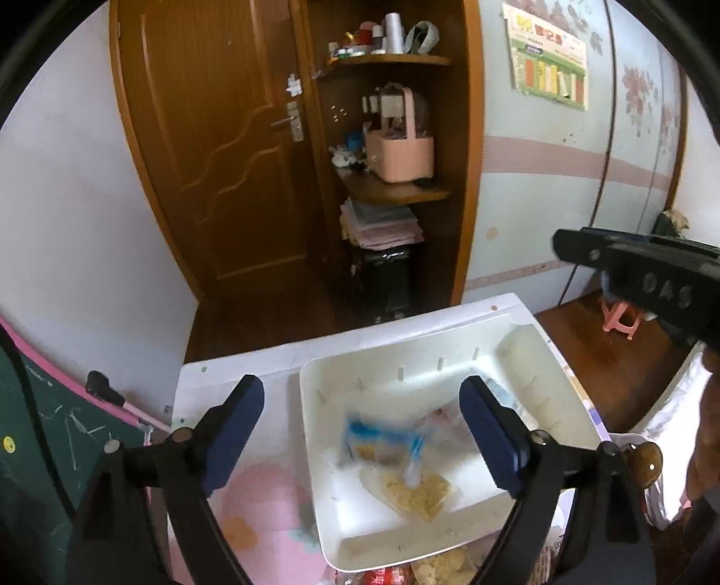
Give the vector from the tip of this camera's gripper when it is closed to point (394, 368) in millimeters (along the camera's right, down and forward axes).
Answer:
(49, 50, 234)

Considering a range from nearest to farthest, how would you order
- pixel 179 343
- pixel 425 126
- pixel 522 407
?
pixel 522 407 → pixel 425 126 → pixel 179 343

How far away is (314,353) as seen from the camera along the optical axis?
17.22 inches

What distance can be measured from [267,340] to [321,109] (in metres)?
1.117

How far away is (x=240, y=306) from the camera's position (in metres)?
1.505

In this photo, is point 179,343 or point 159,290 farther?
point 179,343

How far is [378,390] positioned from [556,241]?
1.011 feet

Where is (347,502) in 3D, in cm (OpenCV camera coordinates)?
(-1.3, 23.4, 26.7)

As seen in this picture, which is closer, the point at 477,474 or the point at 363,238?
the point at 477,474

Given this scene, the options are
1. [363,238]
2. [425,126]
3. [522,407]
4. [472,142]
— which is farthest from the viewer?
[363,238]

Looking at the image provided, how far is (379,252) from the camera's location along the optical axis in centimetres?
108.3

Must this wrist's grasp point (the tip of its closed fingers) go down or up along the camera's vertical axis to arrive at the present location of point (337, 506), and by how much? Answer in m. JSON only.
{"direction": "down", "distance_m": 0.202}

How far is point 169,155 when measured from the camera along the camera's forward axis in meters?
0.915

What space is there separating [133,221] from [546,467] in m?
1.402

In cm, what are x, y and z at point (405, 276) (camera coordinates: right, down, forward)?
(20.1, -12.3, 117.8)

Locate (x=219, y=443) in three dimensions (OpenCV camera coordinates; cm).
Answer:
(-4.4, 4.4, 7.2)

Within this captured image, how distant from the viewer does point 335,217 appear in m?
1.330

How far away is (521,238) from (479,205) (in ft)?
0.906

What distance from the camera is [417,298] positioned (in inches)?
51.88

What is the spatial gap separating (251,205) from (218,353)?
75.6 centimetres

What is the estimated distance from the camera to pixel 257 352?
44.9cm

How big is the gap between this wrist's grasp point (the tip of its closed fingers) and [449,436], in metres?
0.230

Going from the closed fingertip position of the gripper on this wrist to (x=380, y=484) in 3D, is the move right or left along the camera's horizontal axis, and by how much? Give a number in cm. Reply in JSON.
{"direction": "right", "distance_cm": 2.6}

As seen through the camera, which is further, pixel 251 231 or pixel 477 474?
pixel 251 231

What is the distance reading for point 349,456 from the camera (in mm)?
312

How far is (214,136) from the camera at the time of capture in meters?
0.935

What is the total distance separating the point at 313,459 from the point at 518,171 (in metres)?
0.916
